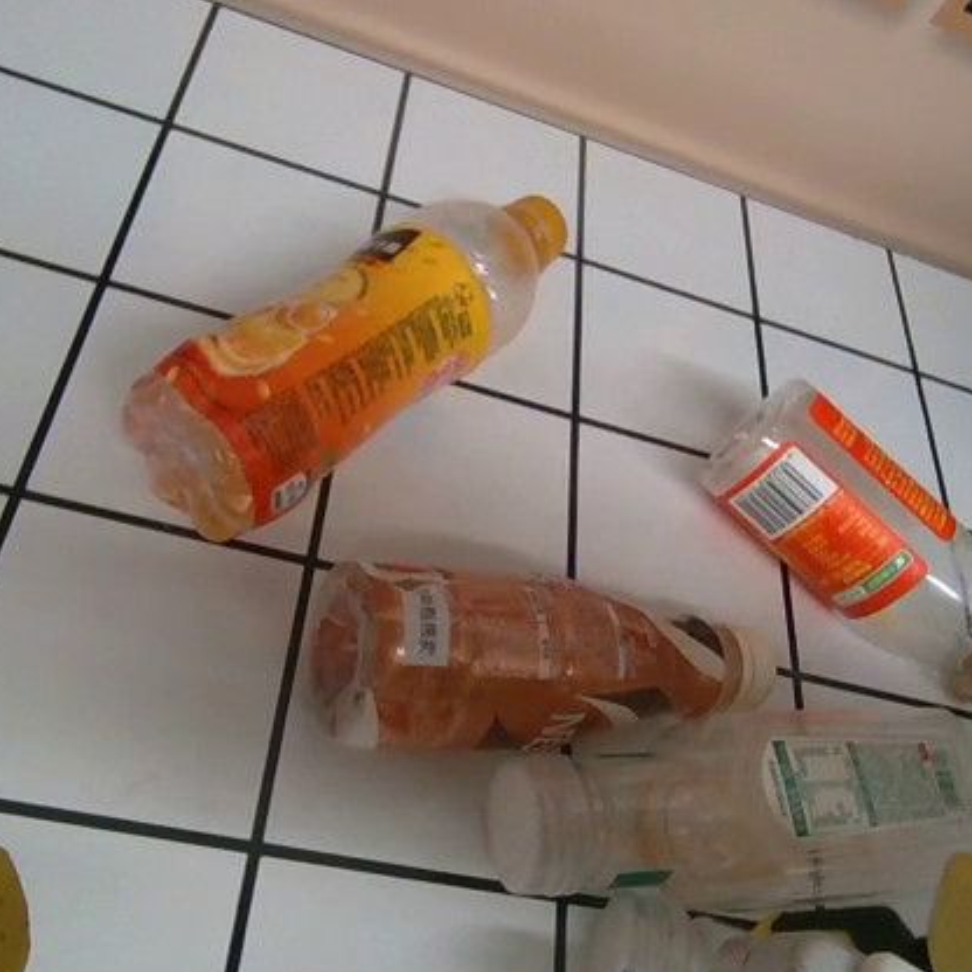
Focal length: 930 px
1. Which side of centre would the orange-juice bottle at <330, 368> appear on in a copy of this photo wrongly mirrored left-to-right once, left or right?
right
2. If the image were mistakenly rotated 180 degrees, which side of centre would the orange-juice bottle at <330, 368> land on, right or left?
right
